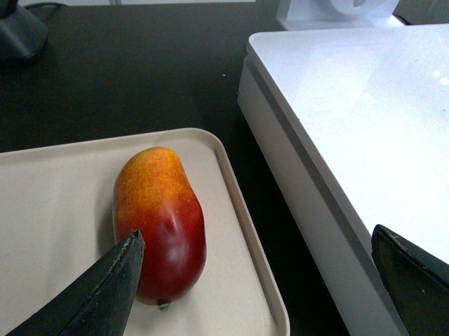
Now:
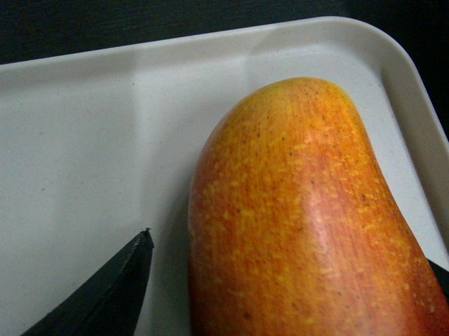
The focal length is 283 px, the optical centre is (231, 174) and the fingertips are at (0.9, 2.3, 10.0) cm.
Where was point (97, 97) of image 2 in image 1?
[78, 162]
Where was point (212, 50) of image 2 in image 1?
[135, 141]
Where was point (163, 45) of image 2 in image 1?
[112, 139]
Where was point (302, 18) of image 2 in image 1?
[175, 128]
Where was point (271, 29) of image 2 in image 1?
[161, 133]
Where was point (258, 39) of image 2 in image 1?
[157, 137]
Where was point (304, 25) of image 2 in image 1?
[176, 131]
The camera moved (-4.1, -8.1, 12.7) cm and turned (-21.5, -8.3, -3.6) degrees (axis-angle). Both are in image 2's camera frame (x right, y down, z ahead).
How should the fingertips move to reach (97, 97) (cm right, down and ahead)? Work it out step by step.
Same point in image 1: (78, 162)
Lens distortion: small
Corrected for the turn = (78, 162) rotated by (21.5, 8.3, 3.6) degrees = (121, 44)
Parallax in y = 44 − 97 = -53 px
Pixels from centre = 44 − 174 = -130 px
Depth = (focal length × move down − pixels from centre × move ahead) ÷ parallax = (283 × (-8.1) − (-130) × 12.7) ÷ (-53) = (-2292.3 − (-1651)) ÷ (-53) = -641.3 ÷ (-53) = 12.1 cm
Right of the camera = (x − centre x) × depth ÷ focal length = (97 − 231) × 12.1 ÷ 283 = -5.7 cm
Down from the camera = (y − centre y) × depth ÷ focal length = (97 − 174) × 12.1 ÷ 283 = -3.3 cm
From the fingertips = (right, down, depth) − fingertips = (-5.7, -3.3, 12.1) − (0.9, 2.3, 10.0) = (-6.6, -5.6, 2.1) cm
Between the fingers? no
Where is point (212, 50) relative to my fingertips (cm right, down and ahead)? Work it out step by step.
Same point in image 1: (135, 141)
Lens distortion: small
Corrected for the turn = (135, 141) rotated by (21.5, 8.3, 3.6) degrees = (176, 21)
Parallax in x = 176 − 212 = -36 px
Pixels from centre = 176 − 231 = -55 px
Depth = (focal length × move right − pixels from centre × move ahead) ÷ parallax = (283 × (-4.1) − (-55) × 12.7) ÷ (-36) = (-1160.3 − (-698.5)) ÷ (-36) = -461.8 ÷ (-36) = 12.8 cm
Right of the camera = (x − centre x) × depth ÷ focal length = (212 − 231) × 12.8 ÷ 283 = -0.9 cm
Down from the camera = (y − centre y) × depth ÷ focal length = (50 − 174) × 12.8 ÷ 283 = -5.6 cm
From the fingertips = (right, down, depth) − fingertips = (-0.9, -5.6, 12.8) − (0.9, 2.3, 10.0) = (-1.8, -7.9, 2.8) cm
Between the fingers? no
